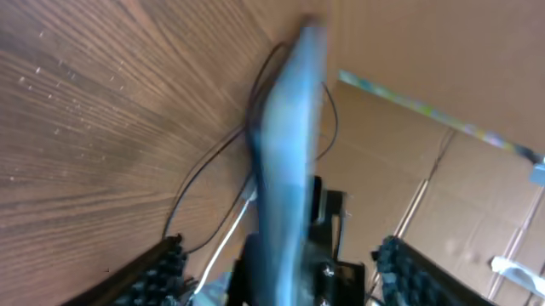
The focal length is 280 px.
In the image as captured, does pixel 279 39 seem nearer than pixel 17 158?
No

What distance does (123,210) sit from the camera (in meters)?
0.319

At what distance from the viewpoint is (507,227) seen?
907 millimetres

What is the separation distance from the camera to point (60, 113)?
0.672ft

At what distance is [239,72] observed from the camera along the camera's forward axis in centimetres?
40.3

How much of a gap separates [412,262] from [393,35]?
774mm

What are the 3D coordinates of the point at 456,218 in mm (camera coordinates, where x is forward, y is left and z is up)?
(941, -630, -219)

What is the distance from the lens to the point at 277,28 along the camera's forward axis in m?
0.437

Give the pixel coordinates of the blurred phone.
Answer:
(285, 145)

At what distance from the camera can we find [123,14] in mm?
212

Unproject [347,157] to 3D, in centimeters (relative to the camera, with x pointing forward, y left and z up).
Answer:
(104.4, -27.8, -1.3)

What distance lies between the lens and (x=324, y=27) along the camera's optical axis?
630 millimetres

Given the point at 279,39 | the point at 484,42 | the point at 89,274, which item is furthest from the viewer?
the point at 484,42

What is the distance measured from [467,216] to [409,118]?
0.388 m

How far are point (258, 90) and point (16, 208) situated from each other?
0.358 metres

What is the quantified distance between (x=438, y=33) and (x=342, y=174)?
0.554 m

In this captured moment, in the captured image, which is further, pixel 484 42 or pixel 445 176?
pixel 445 176

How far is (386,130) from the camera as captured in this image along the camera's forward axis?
1029 millimetres
